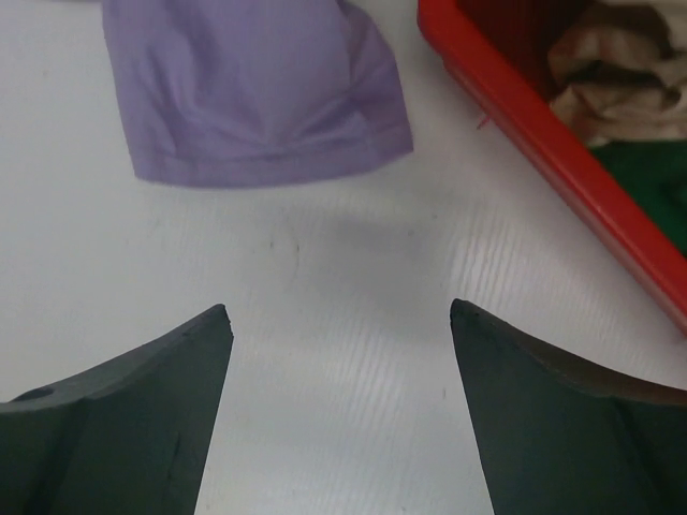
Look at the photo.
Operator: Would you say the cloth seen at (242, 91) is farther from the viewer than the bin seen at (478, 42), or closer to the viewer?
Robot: Farther.
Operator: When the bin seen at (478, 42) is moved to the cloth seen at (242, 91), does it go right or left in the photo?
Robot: Left.
